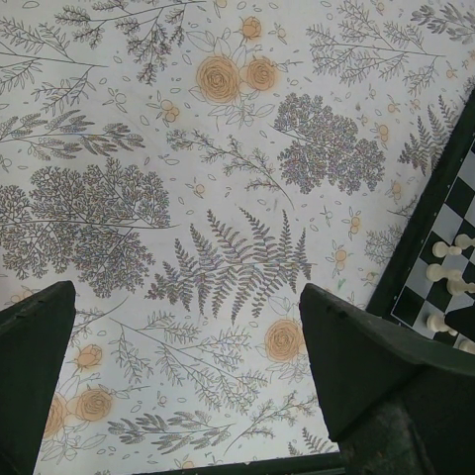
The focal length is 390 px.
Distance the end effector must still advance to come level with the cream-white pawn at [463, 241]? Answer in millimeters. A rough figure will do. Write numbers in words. one hundred seventy-four millimetres
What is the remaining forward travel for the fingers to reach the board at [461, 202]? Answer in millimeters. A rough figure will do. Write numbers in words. two hundred six millimetres
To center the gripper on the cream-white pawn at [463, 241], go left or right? right
